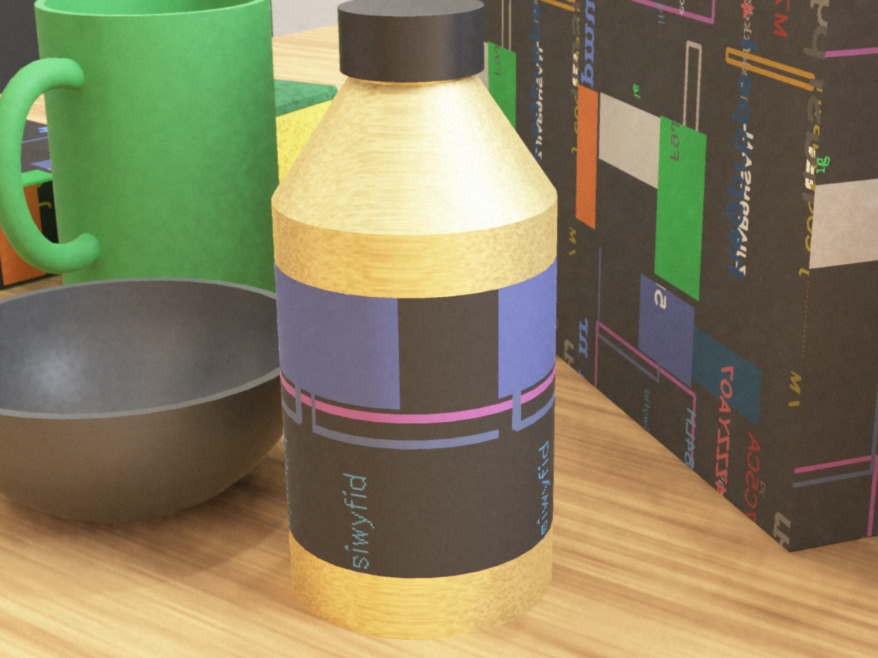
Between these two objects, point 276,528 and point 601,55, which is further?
point 601,55

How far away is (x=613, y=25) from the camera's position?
1.364ft

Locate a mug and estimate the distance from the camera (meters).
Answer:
(149, 140), 0.497 meters

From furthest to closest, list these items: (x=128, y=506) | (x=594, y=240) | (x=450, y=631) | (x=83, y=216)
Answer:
(x=83, y=216)
(x=594, y=240)
(x=128, y=506)
(x=450, y=631)

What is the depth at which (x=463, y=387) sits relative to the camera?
310mm

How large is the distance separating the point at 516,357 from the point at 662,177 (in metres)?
0.105

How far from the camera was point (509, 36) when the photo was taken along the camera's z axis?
489 millimetres

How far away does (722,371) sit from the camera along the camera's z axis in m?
0.381

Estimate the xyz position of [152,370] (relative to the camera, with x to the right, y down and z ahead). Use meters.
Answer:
(-0.081, 0.012, 0.433)

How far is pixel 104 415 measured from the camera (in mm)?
342

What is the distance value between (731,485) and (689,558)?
0.103 ft

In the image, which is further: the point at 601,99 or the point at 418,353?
the point at 601,99

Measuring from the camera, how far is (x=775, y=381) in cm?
35.7

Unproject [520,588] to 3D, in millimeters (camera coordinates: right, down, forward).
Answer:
(18, 57, 335)

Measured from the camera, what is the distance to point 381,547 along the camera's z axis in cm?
32.1

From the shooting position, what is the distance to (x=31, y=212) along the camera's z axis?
1.820 ft

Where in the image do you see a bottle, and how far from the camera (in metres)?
(417,338), 0.304 metres

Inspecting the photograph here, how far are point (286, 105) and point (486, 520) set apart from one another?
1.301 ft

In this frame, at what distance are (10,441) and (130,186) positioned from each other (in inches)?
6.78
